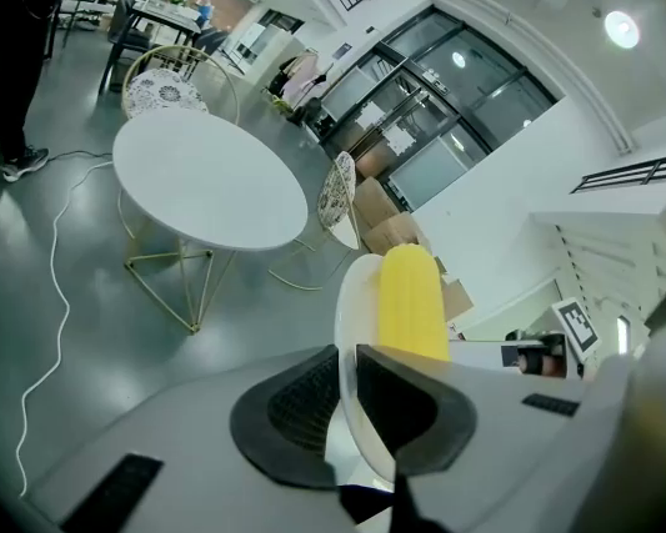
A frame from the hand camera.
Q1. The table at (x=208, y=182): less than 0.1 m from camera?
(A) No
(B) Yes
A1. (A) No

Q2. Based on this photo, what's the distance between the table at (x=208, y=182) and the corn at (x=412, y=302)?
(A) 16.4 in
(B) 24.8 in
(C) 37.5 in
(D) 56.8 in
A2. (A) 16.4 in

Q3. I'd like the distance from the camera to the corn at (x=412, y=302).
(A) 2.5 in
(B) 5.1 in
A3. (B) 5.1 in

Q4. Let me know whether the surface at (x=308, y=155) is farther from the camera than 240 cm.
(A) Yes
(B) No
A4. (A) Yes

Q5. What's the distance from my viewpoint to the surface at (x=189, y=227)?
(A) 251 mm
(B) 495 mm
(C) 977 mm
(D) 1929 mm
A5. (A) 251 mm

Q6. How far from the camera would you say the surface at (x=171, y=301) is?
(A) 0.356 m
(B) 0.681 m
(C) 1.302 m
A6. (B) 0.681 m

